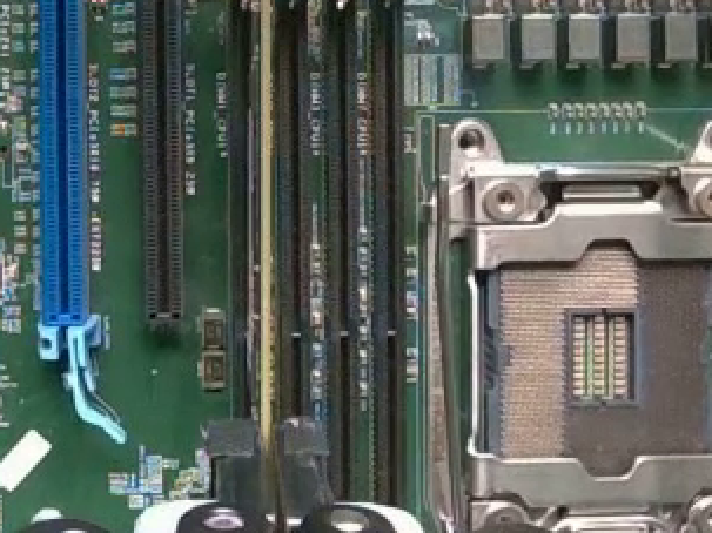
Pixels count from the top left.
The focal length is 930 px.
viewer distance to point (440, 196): 20.6 centimetres
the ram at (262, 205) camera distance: 18.8 centimetres
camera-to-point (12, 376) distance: 19.4 centimetres
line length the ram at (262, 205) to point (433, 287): 4.4 centimetres
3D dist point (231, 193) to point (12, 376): 6.2 centimetres
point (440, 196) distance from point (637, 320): 5.1 centimetres
